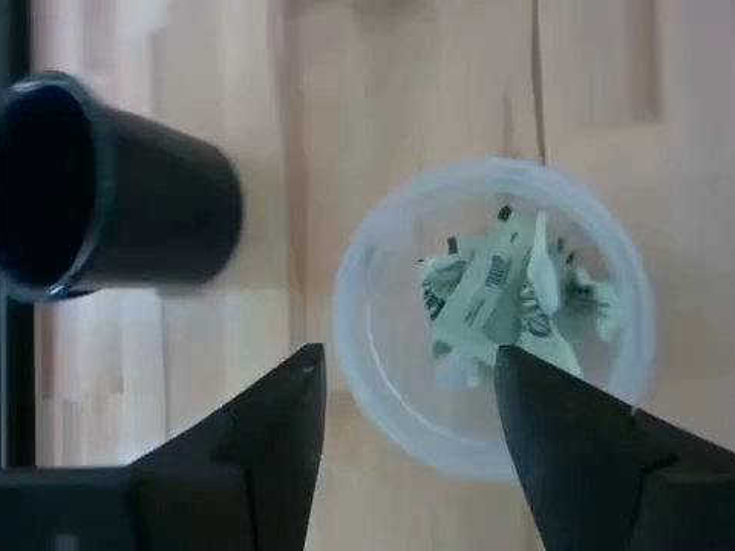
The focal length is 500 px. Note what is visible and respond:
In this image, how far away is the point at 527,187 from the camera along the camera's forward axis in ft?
0.526

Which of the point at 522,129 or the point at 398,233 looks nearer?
the point at 398,233

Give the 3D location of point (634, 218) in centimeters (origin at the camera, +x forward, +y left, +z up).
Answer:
(19.1, -10.3, 2.2)

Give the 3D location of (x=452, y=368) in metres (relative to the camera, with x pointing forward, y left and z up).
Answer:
(0.189, -0.032, -0.035)

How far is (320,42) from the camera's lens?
25.7 cm

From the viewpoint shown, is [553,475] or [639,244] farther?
[639,244]

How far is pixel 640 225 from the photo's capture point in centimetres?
19.0

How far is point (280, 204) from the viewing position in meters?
0.266

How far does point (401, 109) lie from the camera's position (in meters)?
0.236

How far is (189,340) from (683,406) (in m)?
0.249

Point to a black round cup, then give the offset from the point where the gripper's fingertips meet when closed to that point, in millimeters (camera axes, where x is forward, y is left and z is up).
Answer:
(103, 193), offset (86, 115, 53)

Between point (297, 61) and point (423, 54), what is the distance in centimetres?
7.1

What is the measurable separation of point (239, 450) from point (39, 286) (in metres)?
0.204

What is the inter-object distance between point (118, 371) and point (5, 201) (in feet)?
0.414

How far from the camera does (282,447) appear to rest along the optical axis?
0.071 m

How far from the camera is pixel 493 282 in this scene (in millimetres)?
181

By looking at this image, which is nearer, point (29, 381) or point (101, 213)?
point (101, 213)

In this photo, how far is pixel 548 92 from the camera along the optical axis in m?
0.207
